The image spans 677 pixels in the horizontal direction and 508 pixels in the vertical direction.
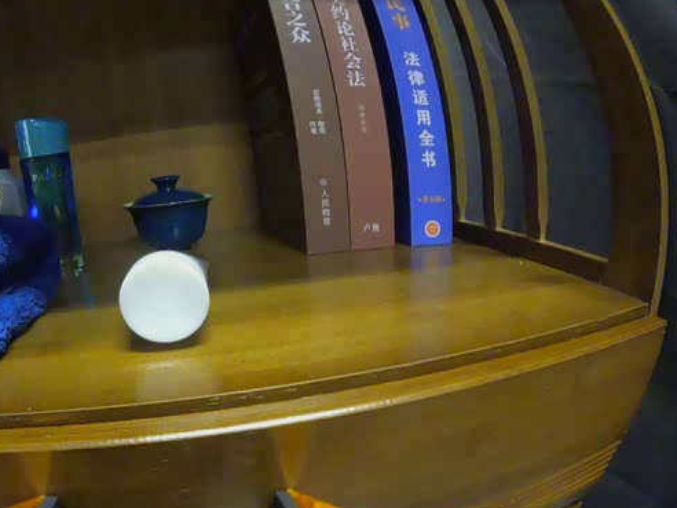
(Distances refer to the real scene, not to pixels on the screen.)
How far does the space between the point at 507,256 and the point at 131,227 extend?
355 millimetres

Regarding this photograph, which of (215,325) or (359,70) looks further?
(359,70)

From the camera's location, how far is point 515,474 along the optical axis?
160 mm

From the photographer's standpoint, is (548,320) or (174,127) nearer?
(548,320)

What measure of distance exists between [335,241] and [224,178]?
0.182 meters

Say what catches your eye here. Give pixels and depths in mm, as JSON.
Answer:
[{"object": "drawer", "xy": [157, 501], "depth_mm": 107}, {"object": "lidded blue cup", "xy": [168, 214], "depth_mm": 332}, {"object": "white cylinder", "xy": [164, 295], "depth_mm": 160}, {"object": "wooden cabinet", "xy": [461, 457], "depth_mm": 146}]

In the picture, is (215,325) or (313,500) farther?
(215,325)

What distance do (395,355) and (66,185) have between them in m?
0.279

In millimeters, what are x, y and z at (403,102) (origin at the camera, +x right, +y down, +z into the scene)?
(59, -132, 330)

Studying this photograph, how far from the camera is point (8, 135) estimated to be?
14.36 inches

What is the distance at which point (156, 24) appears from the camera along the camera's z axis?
40.6cm

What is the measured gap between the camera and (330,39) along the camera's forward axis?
0.309m

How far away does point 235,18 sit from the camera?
0.398 metres

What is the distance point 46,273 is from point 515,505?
29.9 cm

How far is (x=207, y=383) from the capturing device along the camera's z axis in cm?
13.5

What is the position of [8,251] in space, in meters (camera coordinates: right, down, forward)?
(-0.159, -0.007, 0.179)

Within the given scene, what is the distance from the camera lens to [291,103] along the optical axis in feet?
1.013

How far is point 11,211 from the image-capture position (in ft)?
0.960
